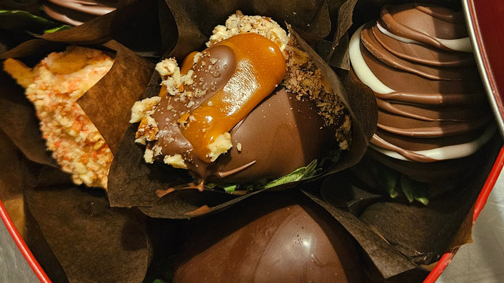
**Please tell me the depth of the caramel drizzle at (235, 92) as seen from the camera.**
It's roughly 18.2 cm from the lens.

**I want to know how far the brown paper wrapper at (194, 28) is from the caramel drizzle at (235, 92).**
Around 2.9 cm, point to point.

